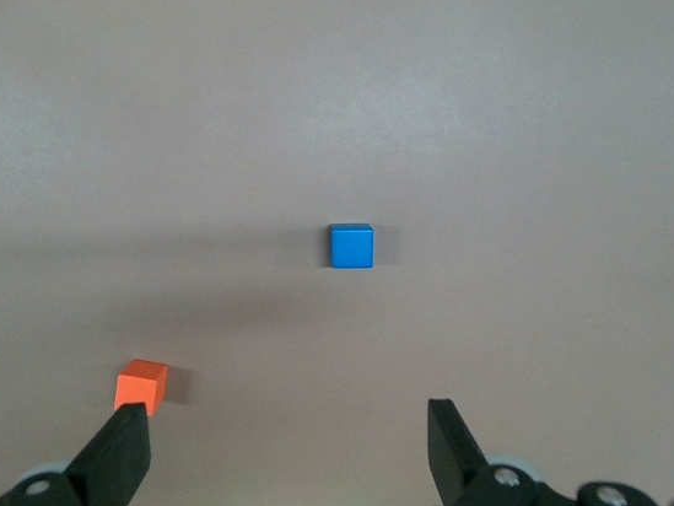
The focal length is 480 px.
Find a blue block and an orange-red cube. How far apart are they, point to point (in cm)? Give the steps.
Blue block: at (350, 238), depth ≈ 57.1 cm
Orange-red cube: at (143, 380), depth ≈ 59.7 cm
Gap across the image ≈ 31.5 cm
Depth gap = 59.7 − 57.1 = 2.6 cm
Straight-line distance = √(gap across the image² + depth gap²) = √(31.5² + 2.6²) = 31.6 cm
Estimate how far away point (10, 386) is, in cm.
64.6
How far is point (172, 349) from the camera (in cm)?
63.9
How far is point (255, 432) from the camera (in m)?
0.658
